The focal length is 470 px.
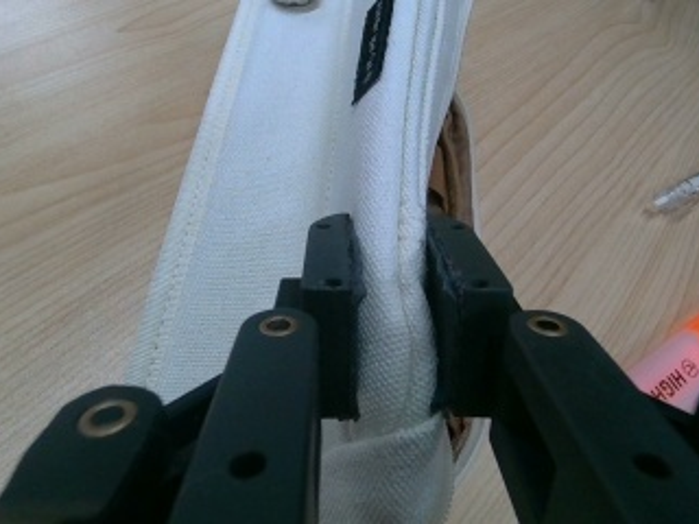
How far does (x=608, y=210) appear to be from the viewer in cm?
23.6

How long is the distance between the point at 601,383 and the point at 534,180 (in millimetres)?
192

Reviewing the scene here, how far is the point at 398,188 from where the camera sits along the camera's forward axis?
11.1cm

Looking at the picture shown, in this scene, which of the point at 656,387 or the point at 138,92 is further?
the point at 138,92

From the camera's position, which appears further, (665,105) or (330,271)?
(665,105)

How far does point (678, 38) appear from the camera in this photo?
32.7 cm

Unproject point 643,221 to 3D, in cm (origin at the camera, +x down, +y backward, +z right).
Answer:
(-2.1, -23.7, 14.9)

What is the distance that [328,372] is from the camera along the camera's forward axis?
0.084 meters

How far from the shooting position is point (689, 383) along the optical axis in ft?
0.599

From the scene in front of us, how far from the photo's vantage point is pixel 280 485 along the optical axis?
48 millimetres

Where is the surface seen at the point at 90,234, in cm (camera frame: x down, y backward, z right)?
(-1.0, -17.6, -9.6)

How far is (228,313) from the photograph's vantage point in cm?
16.8

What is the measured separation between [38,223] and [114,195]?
28 mm

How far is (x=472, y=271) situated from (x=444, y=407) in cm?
2.7

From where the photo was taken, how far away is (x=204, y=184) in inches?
7.63

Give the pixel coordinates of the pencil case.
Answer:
(330, 129)

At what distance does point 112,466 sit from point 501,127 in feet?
0.793

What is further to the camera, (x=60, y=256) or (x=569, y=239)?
(x=569, y=239)
